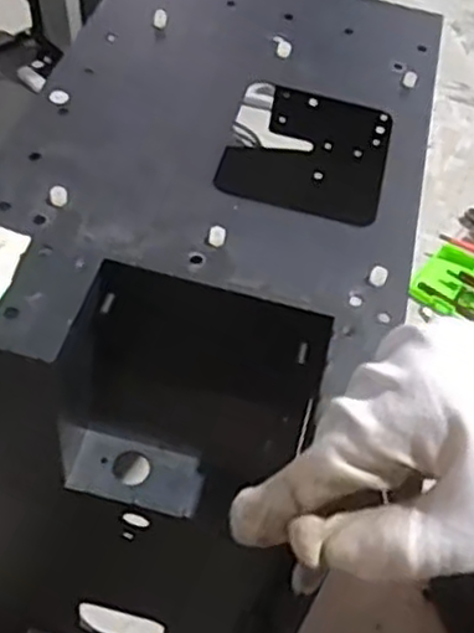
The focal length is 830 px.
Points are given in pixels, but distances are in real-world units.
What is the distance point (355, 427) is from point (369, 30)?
1.195 ft

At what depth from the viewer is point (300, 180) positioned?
2.333 feet

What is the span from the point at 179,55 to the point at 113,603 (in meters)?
0.36

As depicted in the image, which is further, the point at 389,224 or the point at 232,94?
the point at 232,94

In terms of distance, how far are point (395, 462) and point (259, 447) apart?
201 millimetres

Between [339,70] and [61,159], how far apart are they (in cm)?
19.0

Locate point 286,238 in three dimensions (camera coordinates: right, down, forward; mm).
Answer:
(25, -40, 421)

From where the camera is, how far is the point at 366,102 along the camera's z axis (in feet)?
1.63

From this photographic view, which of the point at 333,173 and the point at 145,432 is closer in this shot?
the point at 145,432

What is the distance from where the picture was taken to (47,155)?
43.8 centimetres

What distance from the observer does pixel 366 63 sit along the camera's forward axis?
0.52 m

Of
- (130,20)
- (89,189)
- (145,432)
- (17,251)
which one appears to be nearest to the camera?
(17,251)

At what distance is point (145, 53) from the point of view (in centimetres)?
51.0

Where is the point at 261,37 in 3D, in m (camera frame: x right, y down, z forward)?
(0.016, -0.180, 0.528)

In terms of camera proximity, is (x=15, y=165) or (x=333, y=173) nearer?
(x=15, y=165)

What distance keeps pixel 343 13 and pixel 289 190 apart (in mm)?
191

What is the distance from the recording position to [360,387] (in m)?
0.30

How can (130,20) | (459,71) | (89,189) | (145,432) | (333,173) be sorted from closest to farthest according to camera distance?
(89,189)
(145,432)
(130,20)
(333,173)
(459,71)

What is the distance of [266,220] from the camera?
42.7 cm

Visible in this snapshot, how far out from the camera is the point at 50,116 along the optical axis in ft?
1.50

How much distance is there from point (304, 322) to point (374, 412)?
13.2 centimetres

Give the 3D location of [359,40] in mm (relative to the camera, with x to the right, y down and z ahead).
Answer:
(81, -184, 541)

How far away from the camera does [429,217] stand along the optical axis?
1125 millimetres
